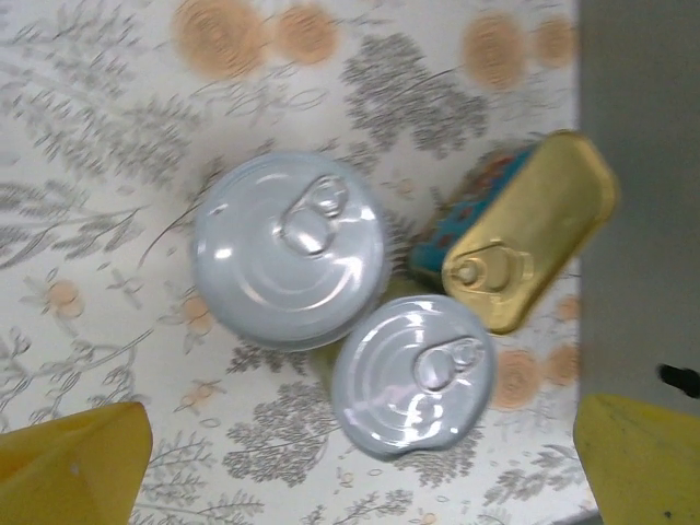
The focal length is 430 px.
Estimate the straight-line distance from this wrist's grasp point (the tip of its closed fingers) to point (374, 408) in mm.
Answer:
84

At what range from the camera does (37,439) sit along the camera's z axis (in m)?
0.074

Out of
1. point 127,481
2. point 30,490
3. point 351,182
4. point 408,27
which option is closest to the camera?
point 30,490

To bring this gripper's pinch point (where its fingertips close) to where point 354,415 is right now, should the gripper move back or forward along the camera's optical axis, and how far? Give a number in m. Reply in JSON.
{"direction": "forward", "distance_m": 0.077}

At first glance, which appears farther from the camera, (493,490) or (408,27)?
(493,490)

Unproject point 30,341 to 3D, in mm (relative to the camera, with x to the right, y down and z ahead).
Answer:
(-147, 36, 191)

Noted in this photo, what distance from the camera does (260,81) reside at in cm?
20.5

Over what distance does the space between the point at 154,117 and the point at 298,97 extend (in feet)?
0.222

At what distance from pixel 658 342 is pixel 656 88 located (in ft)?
0.429

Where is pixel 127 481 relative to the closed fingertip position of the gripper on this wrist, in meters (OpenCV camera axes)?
(-0.048, 0.010, -0.008)

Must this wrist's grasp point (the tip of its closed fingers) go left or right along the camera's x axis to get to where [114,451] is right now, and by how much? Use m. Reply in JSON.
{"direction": "left", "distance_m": 0.048}

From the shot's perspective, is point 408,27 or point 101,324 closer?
point 101,324

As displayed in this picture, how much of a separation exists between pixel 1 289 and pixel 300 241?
0.139 m

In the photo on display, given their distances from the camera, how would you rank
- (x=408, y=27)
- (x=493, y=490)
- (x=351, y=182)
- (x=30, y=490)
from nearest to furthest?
1. (x=30, y=490)
2. (x=351, y=182)
3. (x=408, y=27)
4. (x=493, y=490)

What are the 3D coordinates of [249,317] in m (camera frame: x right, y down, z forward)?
(-0.038, 0.020, 0.155)

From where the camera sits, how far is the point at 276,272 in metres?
0.157

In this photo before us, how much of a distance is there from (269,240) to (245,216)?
0.039ft

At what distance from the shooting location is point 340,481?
243 millimetres

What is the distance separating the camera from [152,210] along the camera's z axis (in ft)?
0.652

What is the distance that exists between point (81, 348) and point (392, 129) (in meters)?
0.187

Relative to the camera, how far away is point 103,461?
7.8 cm

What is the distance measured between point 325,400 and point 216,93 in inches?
6.58

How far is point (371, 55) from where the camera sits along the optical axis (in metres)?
0.219

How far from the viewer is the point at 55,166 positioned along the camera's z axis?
186 mm

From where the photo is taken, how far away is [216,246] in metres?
0.149

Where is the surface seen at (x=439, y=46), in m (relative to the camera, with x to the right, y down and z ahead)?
(0.046, -0.117, 0.228)

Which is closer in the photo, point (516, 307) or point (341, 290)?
point (341, 290)
